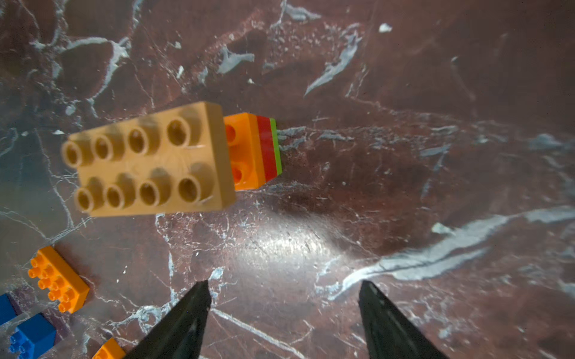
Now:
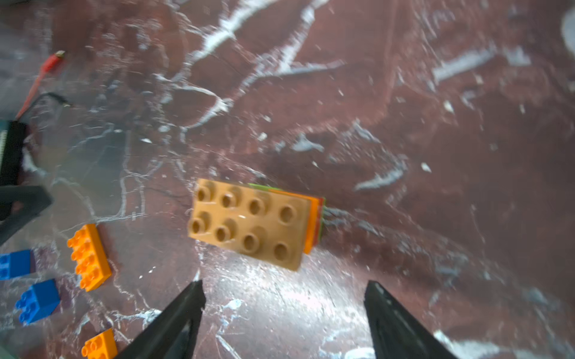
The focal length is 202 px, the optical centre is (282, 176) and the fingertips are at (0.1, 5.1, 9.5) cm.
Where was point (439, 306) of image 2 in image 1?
[432, 195]
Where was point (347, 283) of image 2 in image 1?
[325, 208]
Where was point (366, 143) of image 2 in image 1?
[303, 25]
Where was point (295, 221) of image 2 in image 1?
[192, 137]
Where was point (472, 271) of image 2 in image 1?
[464, 140]
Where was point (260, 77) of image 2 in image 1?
out of view
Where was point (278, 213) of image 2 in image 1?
[168, 136]
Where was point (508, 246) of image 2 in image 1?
[502, 95]
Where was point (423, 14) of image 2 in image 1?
out of view
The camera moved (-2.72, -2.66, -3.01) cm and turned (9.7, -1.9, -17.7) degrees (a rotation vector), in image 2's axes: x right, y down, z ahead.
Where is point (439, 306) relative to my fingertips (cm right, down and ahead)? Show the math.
Same point in image 1: (432, 195)
Lens distortion: small, but non-square pixels can throw off triangulation
Depth ≈ 12.9 cm
Right of the camera ≈ 10.0 cm
Down from the camera ≈ 7.8 cm
Offset = (right, down, depth) − fingertips = (10.0, 7.8, 12.9) − (0.1, 5.1, 9.5) = (9.9, 2.7, 3.4) cm
Between the fingers? no
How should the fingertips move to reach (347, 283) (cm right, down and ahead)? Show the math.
Same point in image 1: (325, 208)
Lens distortion: small
With the camera's turn undone = (325, 208) rotated by (-9.7, 1.9, 17.7) degrees = (316, 258)
Disparity in x = 316 − 347 = -31 px
Pixels from centre = 316 − 282 = 34 px
Depth = (focal length × move right − pixels from centre × move ahead) ÷ disparity = (202 × (-2.72) − 34 × (-3.01)) ÷ (-31) = (-549.44 − (-102.34)) ÷ (-31) = -447.1 ÷ (-31) = 14.4 cm
Right of the camera ≈ 4.6 cm
Down from the camera ≈ 7.1 cm
Offset = (right, down, depth) − fingertips = (4.6, 7.1, 14.4) − (0.1, 5.1, 9.5) = (4.5, 2.0, 4.9) cm
Between the fingers? no
